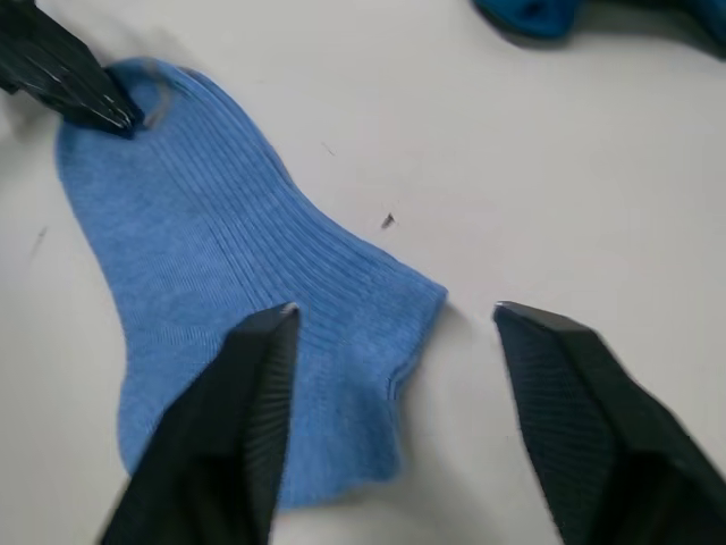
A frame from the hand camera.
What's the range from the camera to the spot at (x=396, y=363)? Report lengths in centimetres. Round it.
13 cm
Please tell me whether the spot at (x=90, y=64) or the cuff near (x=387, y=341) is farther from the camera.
The spot at (x=90, y=64)
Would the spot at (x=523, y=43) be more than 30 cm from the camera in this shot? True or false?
False
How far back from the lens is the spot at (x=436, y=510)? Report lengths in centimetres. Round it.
11 cm
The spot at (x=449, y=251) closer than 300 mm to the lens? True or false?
True
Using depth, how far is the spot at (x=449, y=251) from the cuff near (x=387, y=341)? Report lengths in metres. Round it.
0.04 m
